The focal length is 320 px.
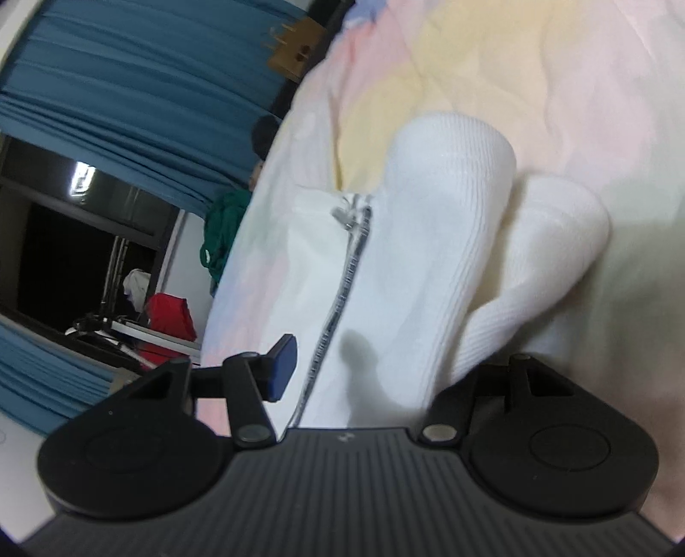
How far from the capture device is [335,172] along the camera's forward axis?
0.337 metres

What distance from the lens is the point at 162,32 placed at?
1143 mm

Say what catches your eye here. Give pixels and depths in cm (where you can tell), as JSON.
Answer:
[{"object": "zip", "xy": [343, 296]}, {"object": "white garment", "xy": [411, 266]}, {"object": "bed", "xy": [578, 86], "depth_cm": 11.4}]

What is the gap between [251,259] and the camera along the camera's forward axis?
1.631ft

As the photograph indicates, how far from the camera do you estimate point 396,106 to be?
0.905 ft

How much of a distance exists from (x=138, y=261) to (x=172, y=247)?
583 mm

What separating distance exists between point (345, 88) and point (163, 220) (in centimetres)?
156.8

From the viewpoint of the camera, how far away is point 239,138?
150.2 cm

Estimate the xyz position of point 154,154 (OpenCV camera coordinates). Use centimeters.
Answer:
(-96.2, -56.8, 130.6)

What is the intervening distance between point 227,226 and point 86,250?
1109mm

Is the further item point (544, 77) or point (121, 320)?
point (121, 320)

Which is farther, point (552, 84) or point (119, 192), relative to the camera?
point (119, 192)

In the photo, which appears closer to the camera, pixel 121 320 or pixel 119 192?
pixel 121 320

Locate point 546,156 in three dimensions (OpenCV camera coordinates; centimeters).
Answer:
(9.9, -5.6, 13.0)

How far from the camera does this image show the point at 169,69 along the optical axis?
122.4 cm

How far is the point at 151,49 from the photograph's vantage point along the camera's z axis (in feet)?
3.770

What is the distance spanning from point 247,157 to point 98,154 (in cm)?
81.9

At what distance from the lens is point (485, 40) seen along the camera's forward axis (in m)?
0.184
